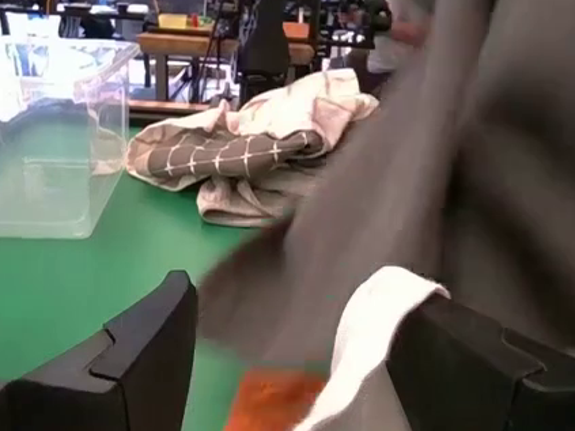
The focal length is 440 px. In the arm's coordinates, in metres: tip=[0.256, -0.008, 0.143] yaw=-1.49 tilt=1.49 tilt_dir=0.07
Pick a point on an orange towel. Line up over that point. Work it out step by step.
Orange towel: pixel (267, 411)
Where the gripper would land: below the picture
Error right in the picture ≈ 0.012 m
Error up in the picture ≈ 0.093 m
Picture right, in the arm's axes = (cos(yaw), sin(yaw)) = (cos(-1.49), sin(-1.49)) = (0.081, -0.997)
Picture up, in the arm's axes = (-sin(yaw), cos(yaw)) = (0.997, 0.081)
Move = error right × picture right + error up × picture up = 0.012 × (0.081, -0.997) + 0.093 × (0.997, 0.081) = (0.094, -0.004) m
New position = tip + move = (0.256, -0.008) + (0.094, -0.004) = (0.350, -0.012) m
Distance to move = √(0.094² + (-0.004)²) = 0.094 m
Lined up before moving (within 0.02 m)? 0.094 ≥ 0.02, so no
